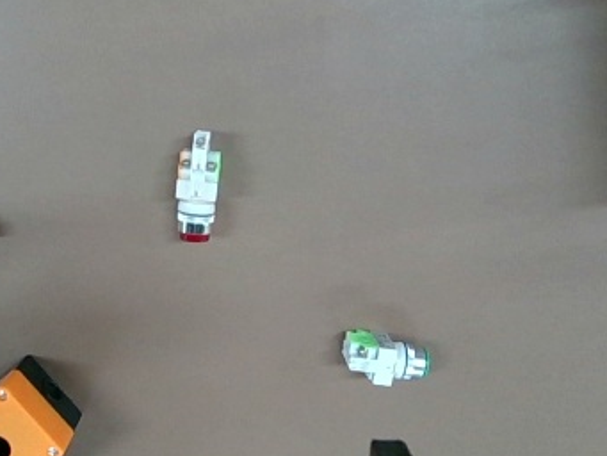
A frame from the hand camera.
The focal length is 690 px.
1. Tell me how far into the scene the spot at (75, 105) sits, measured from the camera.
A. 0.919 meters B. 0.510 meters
B.
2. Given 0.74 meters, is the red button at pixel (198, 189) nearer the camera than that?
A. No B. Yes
B.
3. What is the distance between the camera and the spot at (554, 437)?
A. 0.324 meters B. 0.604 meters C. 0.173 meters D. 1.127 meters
B.
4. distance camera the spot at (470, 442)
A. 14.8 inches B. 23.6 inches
B.
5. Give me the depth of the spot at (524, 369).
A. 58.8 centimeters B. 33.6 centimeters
A.
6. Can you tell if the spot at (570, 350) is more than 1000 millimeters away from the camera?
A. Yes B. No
B.
